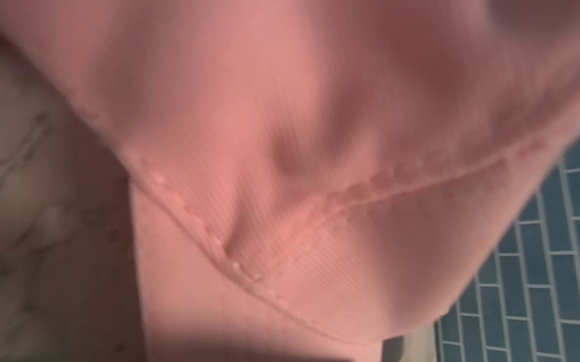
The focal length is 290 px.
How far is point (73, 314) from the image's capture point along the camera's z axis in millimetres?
70

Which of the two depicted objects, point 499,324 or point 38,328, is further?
point 499,324

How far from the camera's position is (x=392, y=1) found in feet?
0.18

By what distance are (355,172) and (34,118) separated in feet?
0.25

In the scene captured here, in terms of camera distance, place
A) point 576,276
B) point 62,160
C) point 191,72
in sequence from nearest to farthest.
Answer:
point 191,72
point 62,160
point 576,276

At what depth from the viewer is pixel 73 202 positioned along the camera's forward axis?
7.3cm

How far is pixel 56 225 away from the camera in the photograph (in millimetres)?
70

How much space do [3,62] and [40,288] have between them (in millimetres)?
50

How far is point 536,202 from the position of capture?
0.65 m

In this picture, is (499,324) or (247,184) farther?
(499,324)

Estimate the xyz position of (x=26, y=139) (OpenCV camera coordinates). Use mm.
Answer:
(-63, -9, 66)

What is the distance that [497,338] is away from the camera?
0.64m

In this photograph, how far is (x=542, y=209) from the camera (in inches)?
25.26

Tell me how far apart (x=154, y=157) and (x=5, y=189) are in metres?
0.04

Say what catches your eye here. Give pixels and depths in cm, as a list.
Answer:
- blurred pink cap [269, 115]: 5.5 cm

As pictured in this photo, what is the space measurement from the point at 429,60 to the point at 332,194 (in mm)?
28

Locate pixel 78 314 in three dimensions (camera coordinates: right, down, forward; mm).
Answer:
(-58, 34, 71)

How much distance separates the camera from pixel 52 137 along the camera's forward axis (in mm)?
70
